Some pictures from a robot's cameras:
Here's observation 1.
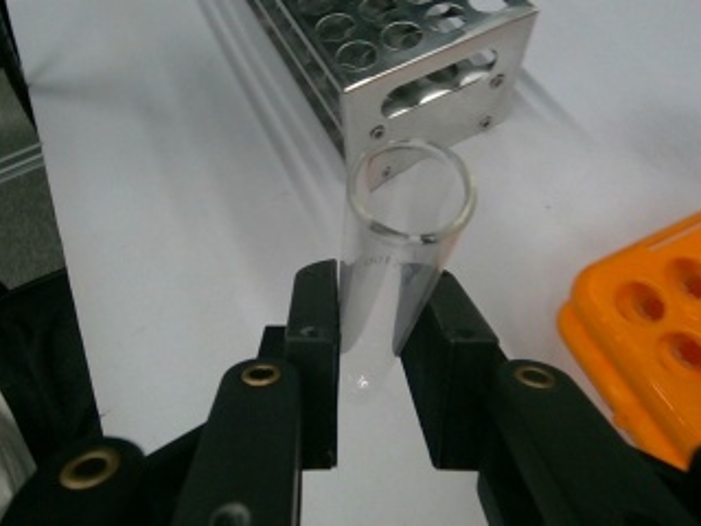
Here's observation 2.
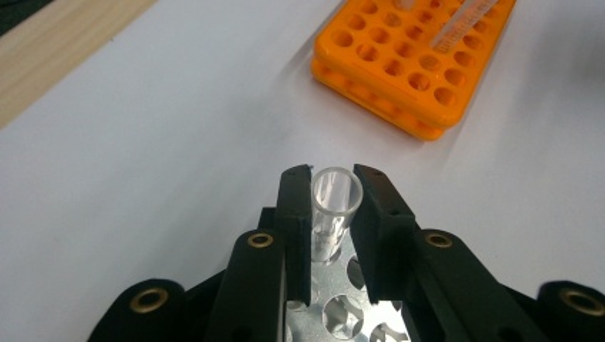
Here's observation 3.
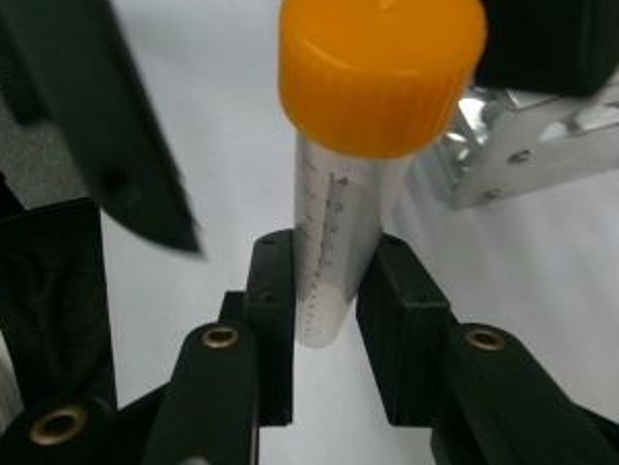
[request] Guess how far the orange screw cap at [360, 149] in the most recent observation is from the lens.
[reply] 0.04m
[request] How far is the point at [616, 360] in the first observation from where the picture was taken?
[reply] 0.18m
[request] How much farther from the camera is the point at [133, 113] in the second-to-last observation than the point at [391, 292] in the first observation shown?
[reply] 0.17m
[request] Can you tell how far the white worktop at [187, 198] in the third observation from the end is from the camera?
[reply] 0.28m
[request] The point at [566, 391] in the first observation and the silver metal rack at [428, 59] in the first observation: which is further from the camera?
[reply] the silver metal rack at [428, 59] in the first observation
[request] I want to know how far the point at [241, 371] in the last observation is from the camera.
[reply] 0.06m
